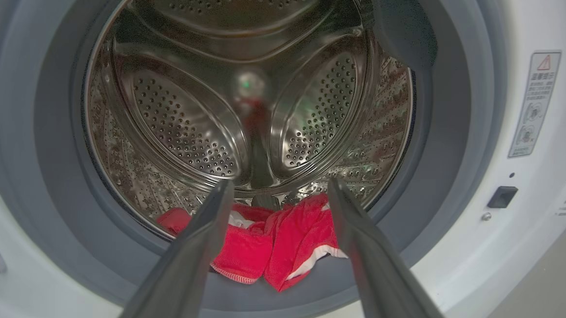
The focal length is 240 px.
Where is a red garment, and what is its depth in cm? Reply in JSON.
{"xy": [274, 247], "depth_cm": 26.7}
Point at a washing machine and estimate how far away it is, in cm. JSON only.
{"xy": [473, 111], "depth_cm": 15.2}
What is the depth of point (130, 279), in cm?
19.2
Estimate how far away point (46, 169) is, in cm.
13.9
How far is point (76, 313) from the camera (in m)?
0.194
